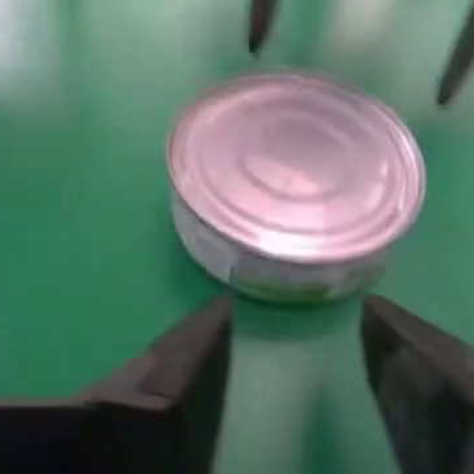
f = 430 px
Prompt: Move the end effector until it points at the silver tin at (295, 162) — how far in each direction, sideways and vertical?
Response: left by 0.0 inches; up by 1.3 inches

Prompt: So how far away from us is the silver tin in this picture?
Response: approx. 5.0 inches

